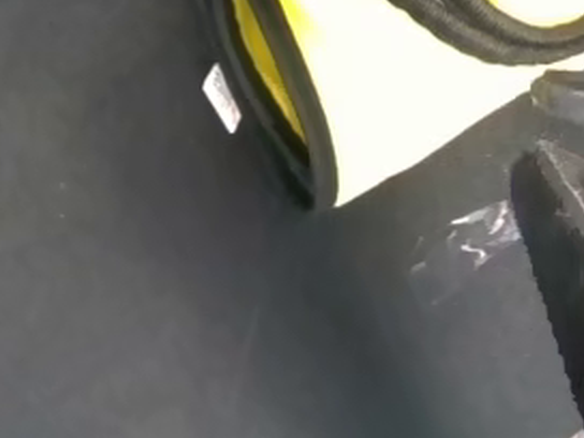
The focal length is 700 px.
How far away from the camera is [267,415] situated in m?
0.325

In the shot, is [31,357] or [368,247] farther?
[368,247]

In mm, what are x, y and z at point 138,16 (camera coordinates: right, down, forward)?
(-59, -77, 257)

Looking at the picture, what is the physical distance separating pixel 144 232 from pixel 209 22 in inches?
3.46

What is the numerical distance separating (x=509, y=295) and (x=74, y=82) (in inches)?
9.24

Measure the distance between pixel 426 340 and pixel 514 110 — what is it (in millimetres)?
115

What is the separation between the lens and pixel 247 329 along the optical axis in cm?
31.0

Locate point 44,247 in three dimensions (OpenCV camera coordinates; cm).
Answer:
(-9.8, 1.2, 26.4)

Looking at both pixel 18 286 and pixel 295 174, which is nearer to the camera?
pixel 18 286

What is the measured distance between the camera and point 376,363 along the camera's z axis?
34.2cm

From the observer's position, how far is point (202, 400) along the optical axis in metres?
0.309

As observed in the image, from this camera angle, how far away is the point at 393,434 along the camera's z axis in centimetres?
35.7

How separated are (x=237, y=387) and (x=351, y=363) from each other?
5.6cm

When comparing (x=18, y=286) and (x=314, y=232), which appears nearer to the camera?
(x=18, y=286)

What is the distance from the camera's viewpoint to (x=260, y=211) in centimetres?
29.8

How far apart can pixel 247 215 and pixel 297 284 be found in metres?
0.041

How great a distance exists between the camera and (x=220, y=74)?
27.6cm

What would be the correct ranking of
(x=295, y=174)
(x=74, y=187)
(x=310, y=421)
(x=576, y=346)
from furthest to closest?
1. (x=310, y=421)
2. (x=295, y=174)
3. (x=74, y=187)
4. (x=576, y=346)

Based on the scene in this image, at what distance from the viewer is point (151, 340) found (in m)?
0.292

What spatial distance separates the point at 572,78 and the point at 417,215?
10.5 cm

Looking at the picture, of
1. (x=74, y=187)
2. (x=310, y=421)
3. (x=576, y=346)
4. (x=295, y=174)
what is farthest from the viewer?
(x=310, y=421)

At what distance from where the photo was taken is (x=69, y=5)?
24.6 cm

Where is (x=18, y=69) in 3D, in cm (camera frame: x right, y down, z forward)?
(-10.1, -5.5, 24.4)
